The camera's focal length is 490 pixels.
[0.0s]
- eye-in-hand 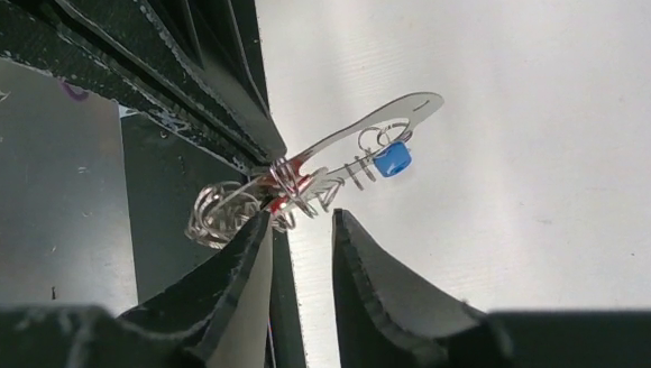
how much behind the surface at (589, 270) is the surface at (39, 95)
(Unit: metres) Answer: The surface at (39, 95) sits deeper in the scene than the surface at (589, 270), by 0.102 m.
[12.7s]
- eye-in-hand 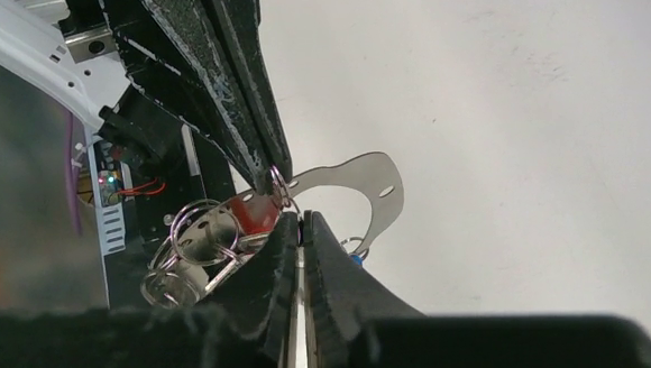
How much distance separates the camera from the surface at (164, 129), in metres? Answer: The surface at (164, 129) sits 0.495 m from the camera.
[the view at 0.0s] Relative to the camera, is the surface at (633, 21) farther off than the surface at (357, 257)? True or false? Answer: True.
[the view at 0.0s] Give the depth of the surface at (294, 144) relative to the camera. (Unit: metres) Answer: The surface at (294, 144) lies at roughly 0.463 m from the camera.
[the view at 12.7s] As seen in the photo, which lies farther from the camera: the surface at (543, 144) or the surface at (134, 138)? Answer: Looking at the surface at (543, 144) and the surface at (134, 138), the one further back is the surface at (543, 144).
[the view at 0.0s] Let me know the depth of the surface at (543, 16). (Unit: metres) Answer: The camera is separated from the surface at (543, 16) by 0.427 m.
